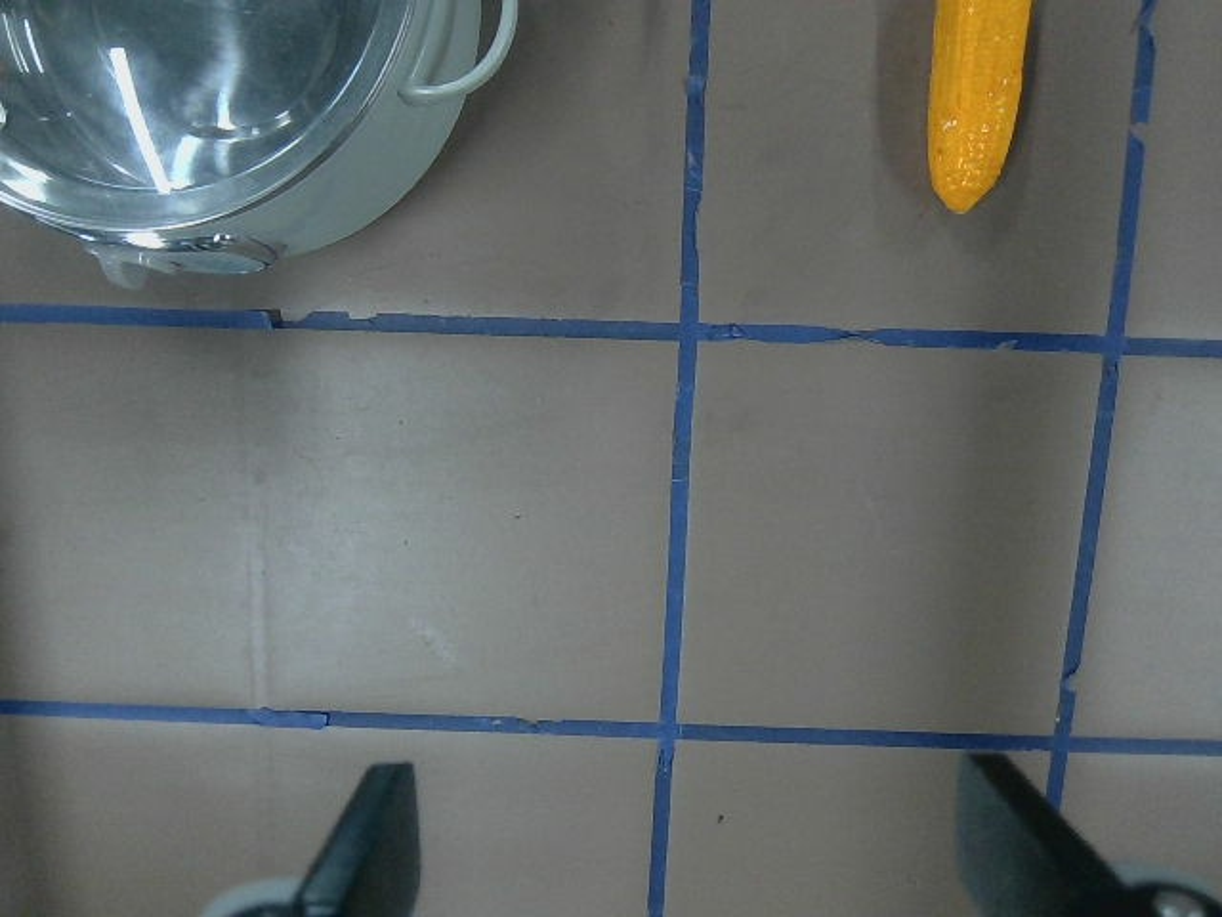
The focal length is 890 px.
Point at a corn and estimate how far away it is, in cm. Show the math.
Pixel: (978, 33)
Opposite edges: (931, 98), (1016, 109)
Apparent size = sqrt((1016 - 931)**2 + (109 - 98)**2) = 86 px
True size ~ 4.1 cm
Depth = focal length * true size / apparent size = 890 * 4.1 / 86 = 42.4 cm
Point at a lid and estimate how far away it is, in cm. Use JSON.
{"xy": [155, 113], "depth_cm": 40.8}
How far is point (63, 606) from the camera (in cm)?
52.6
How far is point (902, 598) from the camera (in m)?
0.52
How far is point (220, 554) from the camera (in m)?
0.52
